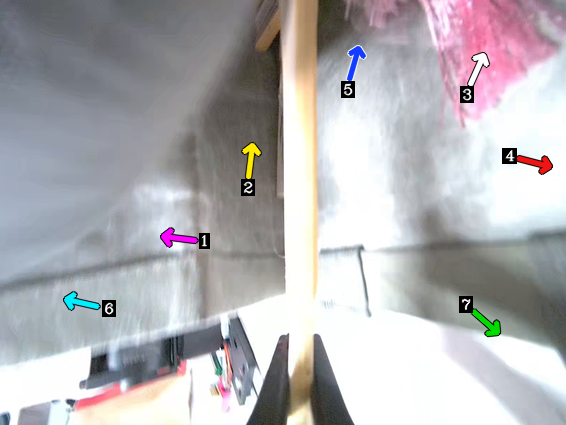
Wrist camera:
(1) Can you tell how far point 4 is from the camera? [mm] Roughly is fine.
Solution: It's 61 mm away.
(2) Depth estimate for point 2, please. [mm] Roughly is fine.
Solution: Point 2 sits about 173 mm away.
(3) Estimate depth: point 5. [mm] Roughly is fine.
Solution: It's 118 mm away.
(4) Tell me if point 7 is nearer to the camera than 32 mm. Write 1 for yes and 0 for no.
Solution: 0
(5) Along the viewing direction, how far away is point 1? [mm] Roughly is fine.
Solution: Its depth is about 124 mm.
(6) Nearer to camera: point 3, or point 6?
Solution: The closer one is point 3.
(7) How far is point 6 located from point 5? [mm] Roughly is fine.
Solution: approx 172 mm
